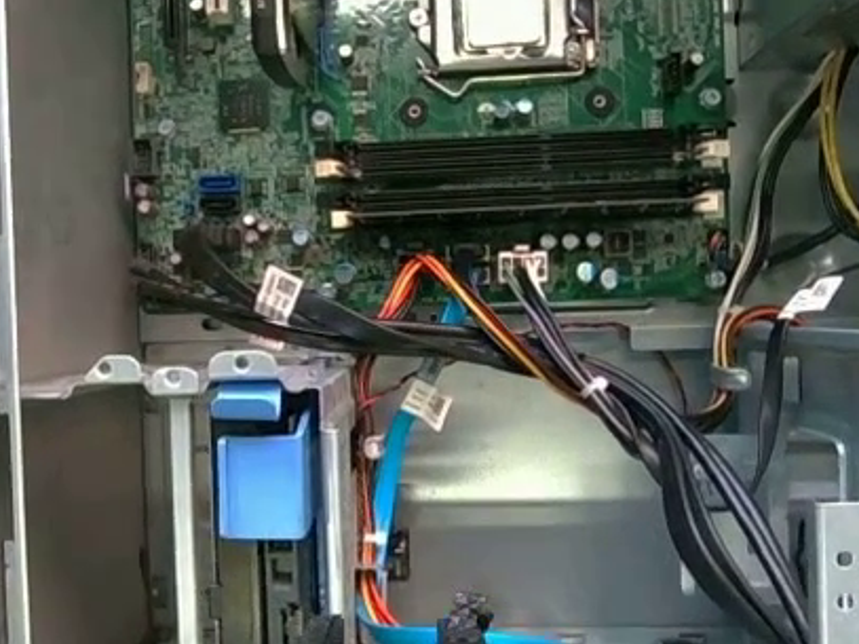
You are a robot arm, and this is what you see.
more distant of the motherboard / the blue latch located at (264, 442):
The motherboard.
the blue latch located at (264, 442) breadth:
25 mm.
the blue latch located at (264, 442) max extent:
40 mm.
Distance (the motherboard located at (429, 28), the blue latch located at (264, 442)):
208 mm.
